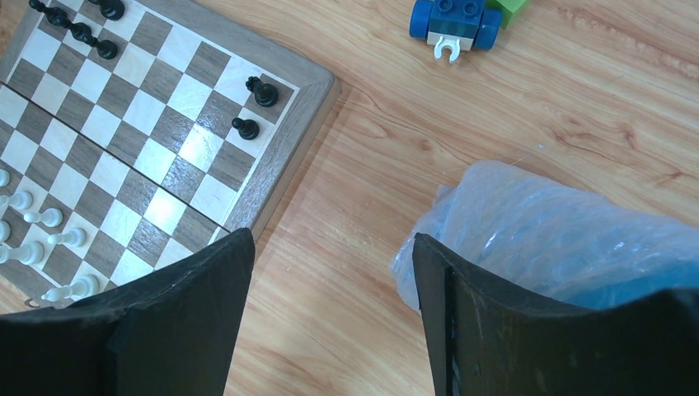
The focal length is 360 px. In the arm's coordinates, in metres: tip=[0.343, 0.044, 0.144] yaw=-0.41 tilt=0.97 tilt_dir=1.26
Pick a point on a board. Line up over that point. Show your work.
Board: at (144, 106)
Going straight down, the gripper lands at: (364, 233)
Offset right in the picture ≈ -0.178 m
Offset up in the picture ≈ 0.105 m
Picture right, in the arm's axes = (cos(yaw), sin(yaw)) = (cos(-0.41), sin(-0.41)) = (0.917, -0.399)
Picture up, in the arm's axes = (-sin(yaw), cos(yaw)) = (0.399, 0.917)
Move = offset right · picture right + offset up · picture up = -0.178 · (0.917, -0.399) + 0.105 · (0.399, 0.917) = (-0.121, 0.167) m
Target = tip + move = (0.343, 0.044) + (-0.121, 0.167) = (0.222, 0.211) m
Distance to move = √((-0.121)² + 0.167²) = 0.206 m
Lined up to begin with (within 0.02 m)? 0.206 ≥ 0.02, so no
